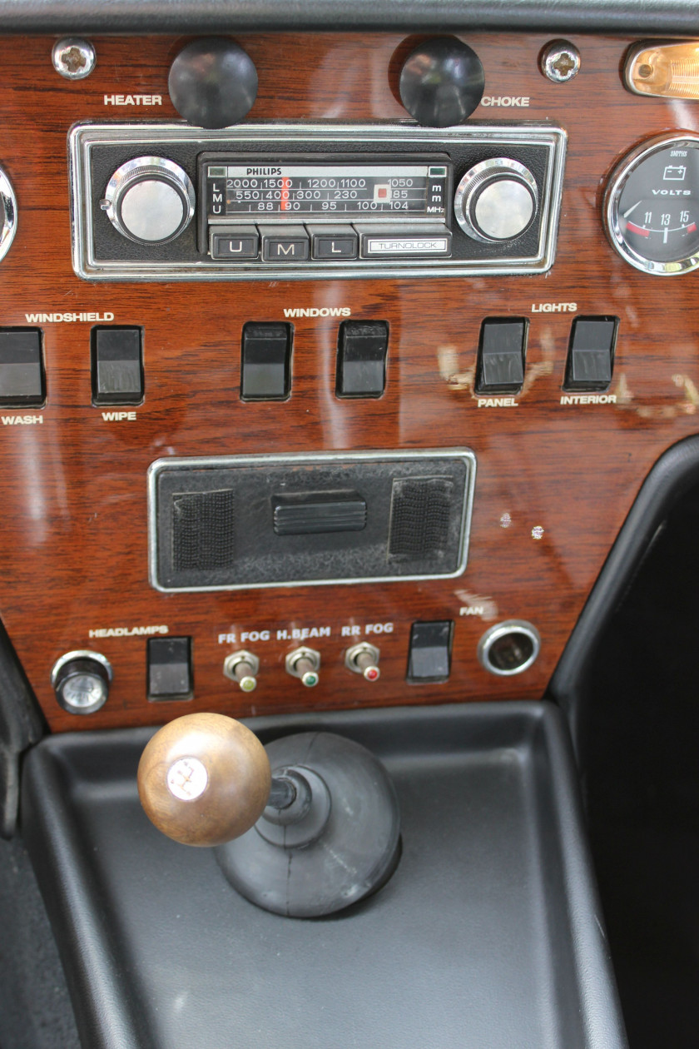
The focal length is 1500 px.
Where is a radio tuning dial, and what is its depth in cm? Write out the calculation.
Location: (149, 201)
Opposite edges: (104, 196), (194, 204)
Span in pixels = sqrt((194 - 104)^2 + (204 - 196)^2) = 90 px
True span: about 3.3 cm
Distance = focal length * true span / span in pixels = 1500 * 3.3 / 90 = 55.0 cm
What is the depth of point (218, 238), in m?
0.565
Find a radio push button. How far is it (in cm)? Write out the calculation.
Location: (404, 241)
Opposite edges: (359, 241), (451, 241)
Span in pixels = 451 - 359 = 92 px
True span: about 3.5 cm
Distance = focal length * true span / span in pixels = 1500 * 3.5 / 92 = 57.1 cm
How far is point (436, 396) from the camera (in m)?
0.623
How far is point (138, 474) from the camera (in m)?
0.616
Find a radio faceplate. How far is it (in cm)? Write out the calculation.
Location: (312, 202)
Opposite edges: (73, 202), (560, 198)
Span in pixels = sqrt((560 - 73)^2 + (202 - 198)^2) = 487 px
True span: about 18.5 cm
Distance = focal length * true span / span in pixels = 1500 * 18.5 / 487 = 57.0 cm
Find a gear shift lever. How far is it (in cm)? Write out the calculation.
Location: (275, 810)
Opposite edges: (142, 753), (396, 862)
Span in pixels = sqrt((396 - 142)^2 + (862 - 753)^2) = 276 px
True span: about 12.0 cm
Distance = focal length * true span / span in pixels = 1500 * 12.0 / 276 = 65.2 cm
